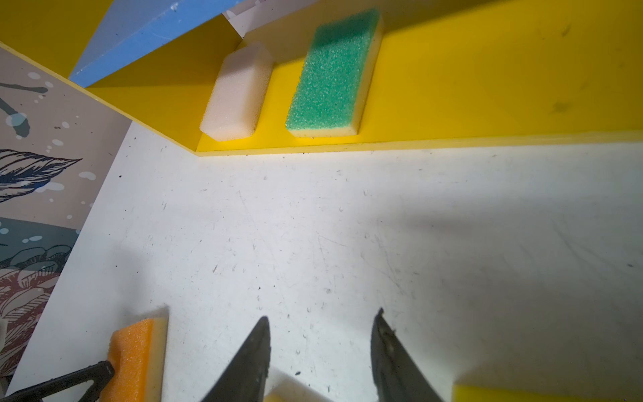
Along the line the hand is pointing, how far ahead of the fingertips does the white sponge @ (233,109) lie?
0.209 metres
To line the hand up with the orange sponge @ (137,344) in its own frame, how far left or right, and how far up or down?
0.189 metres to the left and 0.146 metres down
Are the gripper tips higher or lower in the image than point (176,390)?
higher
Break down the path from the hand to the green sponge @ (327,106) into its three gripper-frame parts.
0.008 metres to the right, 0.065 metres up and 0.149 metres forward
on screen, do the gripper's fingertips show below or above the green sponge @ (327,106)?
below
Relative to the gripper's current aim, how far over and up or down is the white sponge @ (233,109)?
0.095 metres to the left and 0.056 metres up
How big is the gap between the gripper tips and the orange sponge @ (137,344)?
0.254 metres
